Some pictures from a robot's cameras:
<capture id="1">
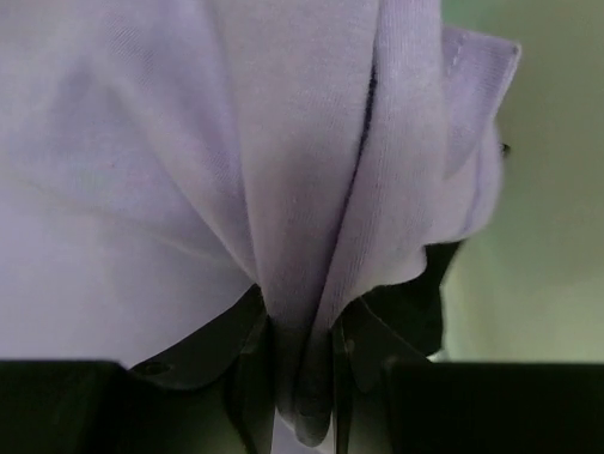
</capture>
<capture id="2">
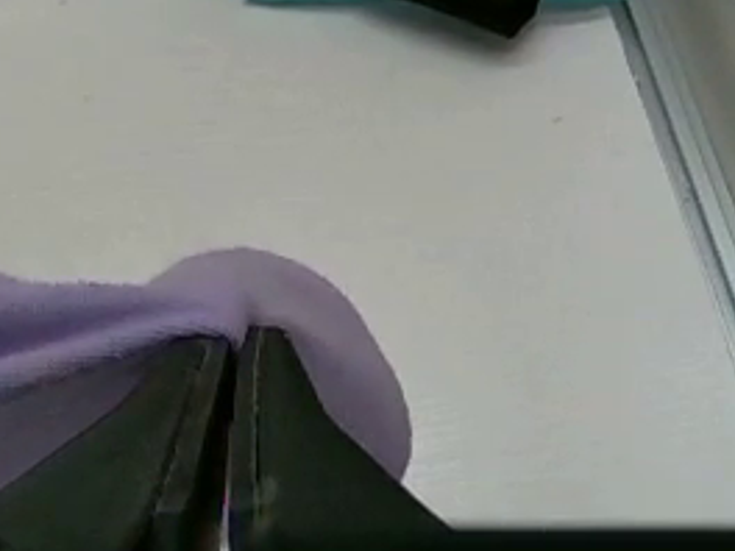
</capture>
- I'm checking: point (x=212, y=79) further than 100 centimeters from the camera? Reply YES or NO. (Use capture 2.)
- NO
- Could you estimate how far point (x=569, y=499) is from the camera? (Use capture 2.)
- It's roughly 51.7 centimeters from the lens.
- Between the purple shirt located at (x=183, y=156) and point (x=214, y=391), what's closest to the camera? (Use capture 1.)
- Point (x=214, y=391) is the nearer one.
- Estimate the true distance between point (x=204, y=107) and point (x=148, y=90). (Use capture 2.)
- roughly 3.6 centimeters
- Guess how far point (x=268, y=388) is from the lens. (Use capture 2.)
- 11.5 centimeters.
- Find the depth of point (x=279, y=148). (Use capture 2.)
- Close to 60.2 centimeters.
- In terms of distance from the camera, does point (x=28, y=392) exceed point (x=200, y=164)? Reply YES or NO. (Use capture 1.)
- NO
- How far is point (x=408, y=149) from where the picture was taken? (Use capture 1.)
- It's roughly 11.4 centimeters from the lens.
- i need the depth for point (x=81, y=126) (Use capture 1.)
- About 16.7 centimeters.
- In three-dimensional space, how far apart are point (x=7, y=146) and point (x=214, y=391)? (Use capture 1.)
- ~15.4 centimeters
